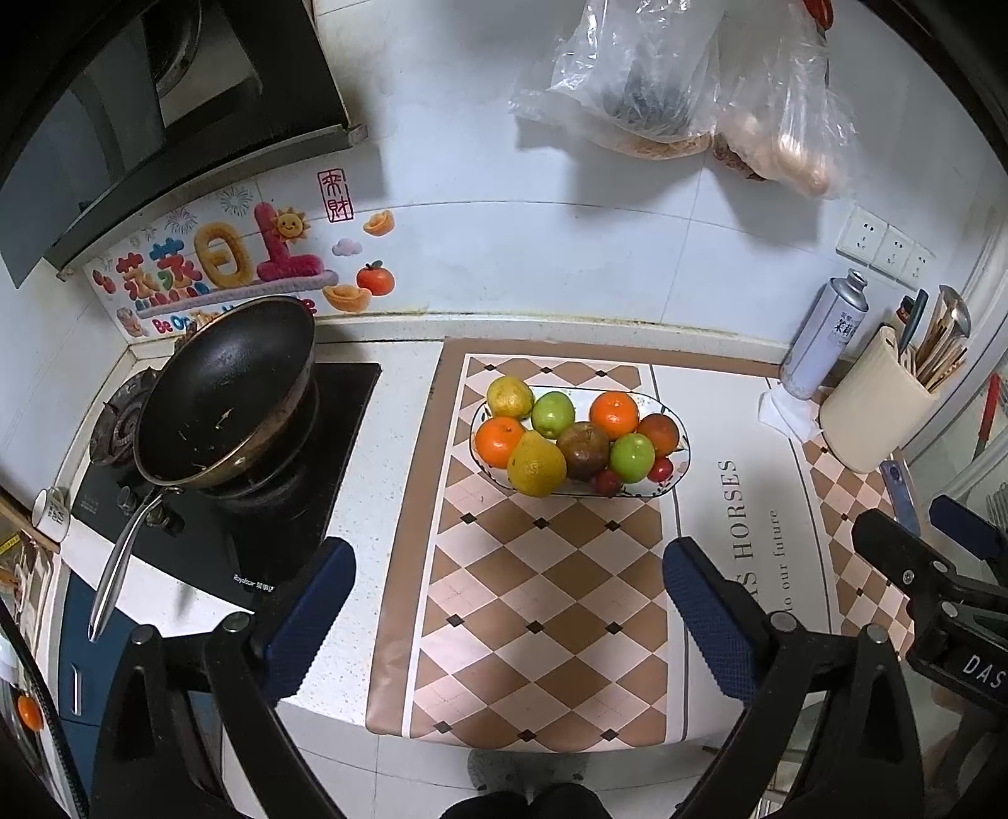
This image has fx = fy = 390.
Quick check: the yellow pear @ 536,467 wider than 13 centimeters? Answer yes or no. No.
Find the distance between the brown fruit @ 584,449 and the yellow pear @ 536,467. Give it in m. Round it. 0.06 meters.
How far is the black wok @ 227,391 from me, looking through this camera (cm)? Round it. 47 centimeters.
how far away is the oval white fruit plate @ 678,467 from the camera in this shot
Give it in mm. 439 millimeters.
